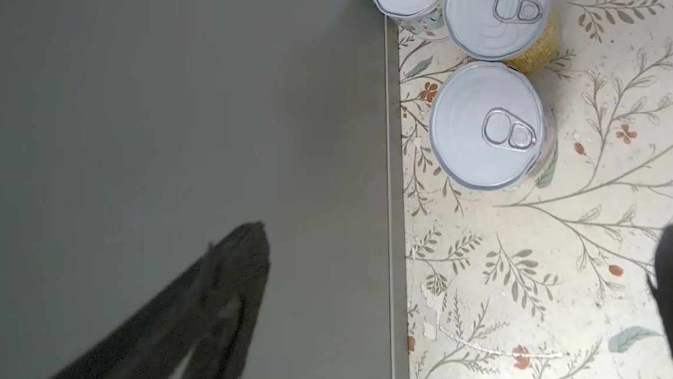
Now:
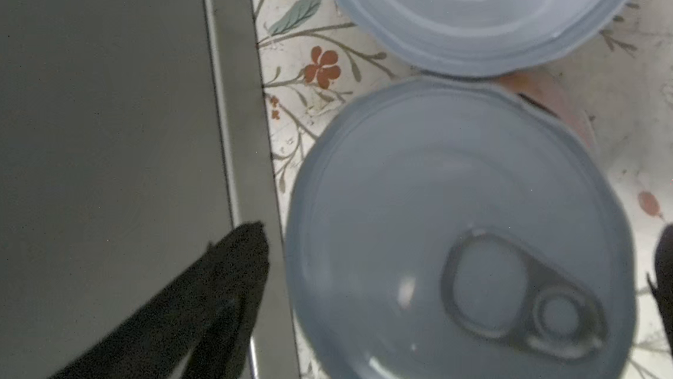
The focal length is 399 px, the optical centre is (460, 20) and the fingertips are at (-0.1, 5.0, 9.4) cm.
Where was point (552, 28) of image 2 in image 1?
[517, 46]
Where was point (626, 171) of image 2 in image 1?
[568, 132]
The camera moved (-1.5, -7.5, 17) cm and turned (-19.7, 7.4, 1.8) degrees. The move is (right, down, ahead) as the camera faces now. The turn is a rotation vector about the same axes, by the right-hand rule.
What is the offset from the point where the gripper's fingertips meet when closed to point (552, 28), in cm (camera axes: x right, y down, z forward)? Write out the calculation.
Same point in image 1: (517, 46)
Lens distortion: small
With the camera's turn undone = (517, 46) rotated by (19.7, -7.4, -1.8) degrees = (464, -95)
Disparity in y = -95 − 28 = -123 px
Pixels from centre = -95 − 20 = -115 px
Depth = (focal length × move down − pixels from centre × move ahead) ÷ disparity = (399 × (-7.5) − (-115) × 17) ÷ (-123) = (-2992.5 − (-1955)) ÷ (-123) = -1037.5 ÷ (-123) = 8.4 cm
Right of the camera = (x − centre x) × depth ÷ focal length = (552 − 460) × 8.4 ÷ 399 = 1.9 cm
Down from the camera = (y − centre y) × depth ÷ focal length = (28 − 20) × 8.4 ÷ 399 = 0.2 cm
Offset = (right, down, depth) − fingertips = (1.9, 0.2, 8.4) − (-0.1, 5.0, 9.4) = (2.0, -4.8, -1.0) cm
Would the fingertips close on that exact spot? no
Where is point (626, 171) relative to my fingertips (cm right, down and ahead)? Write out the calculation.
Same point in image 1: (568, 132)
Lens distortion: small
With the camera's turn undone = (568, 132) rotated by (19.7, -7.4, -1.8) degrees = (512, -12)
Disparity in y = -12 − 171 = -183 px
Pixels from centre = -12 − 20 = -32 px
Depth = (focal length × move down − pixels from centre × move ahead) ÷ disparity = (399 × (-7.5) − (-32) × 17) ÷ (-183) = (-2992.5 − (-544)) ÷ (-183) = -2448.5 ÷ (-183) = 13.4 cm
Right of the camera ≈ 5.6 cm
Down from the camera ≈ 4.8 cm
Offset = (right, down, depth) − fingertips = (5.6, 4.8, 13.4) − (-0.1, 5.0, 9.4) = (5.7, -0.2, 4.0) cm
Would the fingertips close on that exact spot? no
